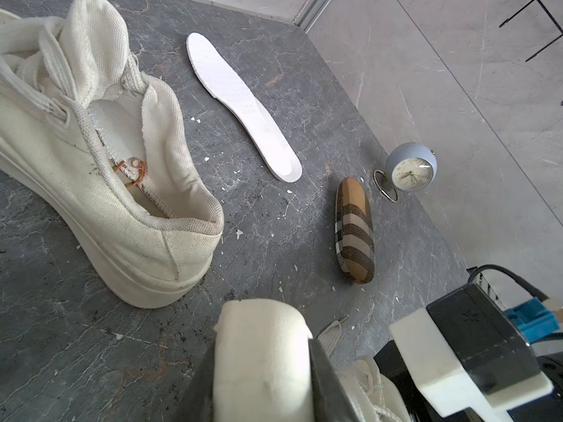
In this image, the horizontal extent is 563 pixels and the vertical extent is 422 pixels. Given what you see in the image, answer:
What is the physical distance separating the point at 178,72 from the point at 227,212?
0.190 meters

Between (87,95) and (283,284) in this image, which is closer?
(87,95)

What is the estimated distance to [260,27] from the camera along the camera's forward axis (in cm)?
54.4

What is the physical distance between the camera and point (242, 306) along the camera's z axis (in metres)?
0.087

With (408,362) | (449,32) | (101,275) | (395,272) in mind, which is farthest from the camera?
(449,32)

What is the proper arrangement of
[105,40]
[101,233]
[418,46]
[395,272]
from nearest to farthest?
[105,40] < [101,233] < [395,272] < [418,46]

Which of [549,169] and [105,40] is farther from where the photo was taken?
[549,169]

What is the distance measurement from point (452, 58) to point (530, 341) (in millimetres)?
646

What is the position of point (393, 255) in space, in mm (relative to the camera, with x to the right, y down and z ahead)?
(190, 71, 481)

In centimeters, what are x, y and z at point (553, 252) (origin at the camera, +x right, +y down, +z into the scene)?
(56.2, 8.1, 60.3)

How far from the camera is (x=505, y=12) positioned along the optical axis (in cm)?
53.1

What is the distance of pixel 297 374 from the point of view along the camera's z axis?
0.243 feet

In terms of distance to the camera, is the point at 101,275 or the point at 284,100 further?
the point at 284,100

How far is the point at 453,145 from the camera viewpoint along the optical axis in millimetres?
646

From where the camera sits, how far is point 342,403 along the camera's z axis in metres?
0.071

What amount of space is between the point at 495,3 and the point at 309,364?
0.730 metres

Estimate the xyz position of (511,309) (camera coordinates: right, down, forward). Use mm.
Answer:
(104, 42, 131)

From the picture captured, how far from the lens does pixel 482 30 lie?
1.828 ft

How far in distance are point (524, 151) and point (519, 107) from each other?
8.1cm

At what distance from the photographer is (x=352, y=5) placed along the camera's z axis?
67.3 centimetres

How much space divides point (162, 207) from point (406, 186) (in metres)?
0.475

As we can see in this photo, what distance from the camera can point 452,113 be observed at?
0.628 metres

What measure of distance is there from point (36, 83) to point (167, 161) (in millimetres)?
87
